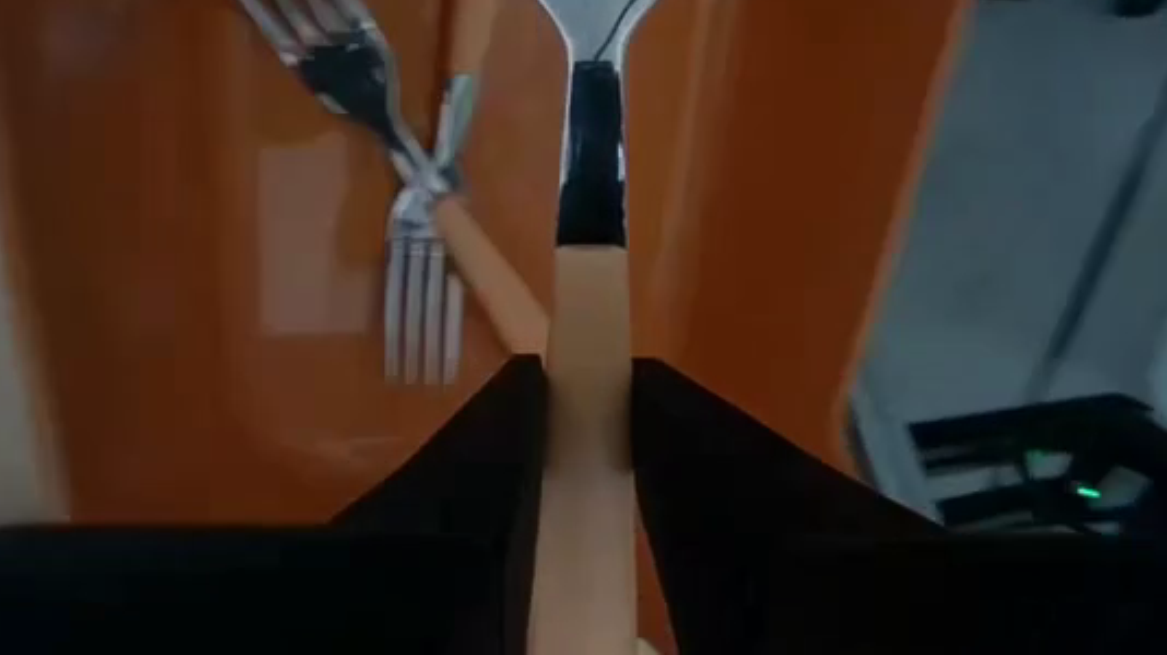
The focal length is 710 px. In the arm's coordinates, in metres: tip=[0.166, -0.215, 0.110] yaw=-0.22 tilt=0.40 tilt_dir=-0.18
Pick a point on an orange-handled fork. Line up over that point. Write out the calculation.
Orange-handled fork: at (588, 217)
Going straight down, the gripper lands at: (408, 211)
Error right in the picture ≈ -0.002 m
Error up in the picture ≈ 0.028 m
Picture right, in the arm's axes = (cos(yaw), sin(yaw)) = (cos(-0.22), sin(-0.22)) = (0.976, -0.218)
Picture up, in the arm's axes = (-sin(yaw), cos(yaw)) = (0.218, 0.976)
Move = error right · picture right + error up · picture up = -0.002 · (0.976, -0.218) + 0.028 · (0.218, 0.976) = (0.004, 0.028) m
New position = tip + move = (0.166, -0.215) + (0.004, 0.028) = (0.170, -0.187) m
Length of the move = √(0.004² + 0.028²) = 0.028 m
Lined up before the move (within 0.02 m)? 0.028 ≥ 0.02, so no
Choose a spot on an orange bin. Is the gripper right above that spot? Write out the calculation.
Orange bin: at (811, 197)
Going straight down, the gripper lands at: (408, 211)
Error right in the picture ≈ 0.113 m
Error up in the picture ≈ 0.004 m
Picture right, in the arm's axes = (cos(yaw), sin(yaw)) = (cos(-0.22), sin(-0.22)) = (0.976, -0.218)
Picture up, in the arm's axes = (-sin(yaw), cos(yaw)) = (0.218, 0.976)
Move = error right · picture right + error up · picture up = 0.113 · (0.976, -0.218) + 0.004 · (0.218, 0.976) = (0.111, -0.021) m
New position = tip + move = (0.166, -0.215) + (0.111, -0.021) = (0.277, -0.236) m
Length of the move = √(0.111² + (-0.021)²) = 0.113 m
Lined up (within 0.02 m)? 0.113 ≥ 0.02, so no
